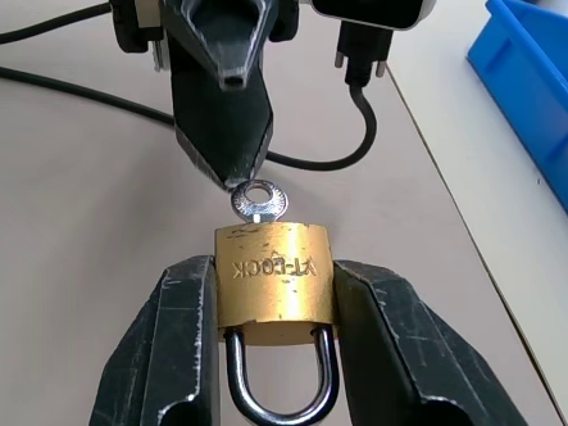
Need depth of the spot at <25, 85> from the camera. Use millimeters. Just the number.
270
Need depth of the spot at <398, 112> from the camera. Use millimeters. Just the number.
420
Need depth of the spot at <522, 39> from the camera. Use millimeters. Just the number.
465
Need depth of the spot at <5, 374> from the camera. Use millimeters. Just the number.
175
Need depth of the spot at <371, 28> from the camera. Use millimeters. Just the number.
193
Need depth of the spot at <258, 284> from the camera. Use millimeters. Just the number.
98
